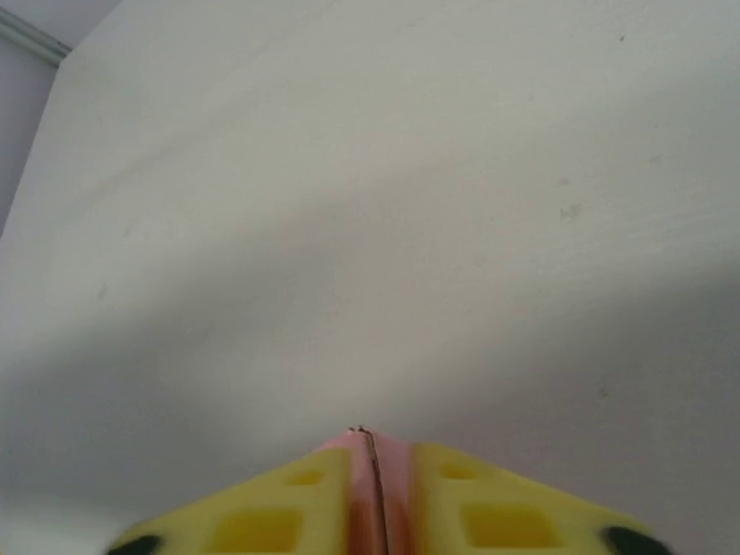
I'm trying to figure out if the spot at pixel (647, 112) or the spot at pixel (210, 63) is closer to the camera. Which? Reply in plain English.
=> Between the spot at pixel (647, 112) and the spot at pixel (210, 63), the one closer to the camera is the spot at pixel (647, 112).
Order the spot at pixel (584, 438) and the spot at pixel (397, 94) by distance to the camera: which is closest? Reply in plain English.
=> Comparing how far the spot at pixel (584, 438) and the spot at pixel (397, 94) are from the camera, the nearer is the spot at pixel (584, 438).
I need to know which is nearer the camera, the spot at pixel (31, 511) or the spot at pixel (247, 357). Reply in plain English.
=> Comparing the spot at pixel (31, 511) and the spot at pixel (247, 357), the smaller distance from the camera belongs to the spot at pixel (247, 357).
Camera-to-spot at pixel (190, 436) range? Reply in plain English.
=> The distance between the lens and the spot at pixel (190, 436) is 30.3 cm.
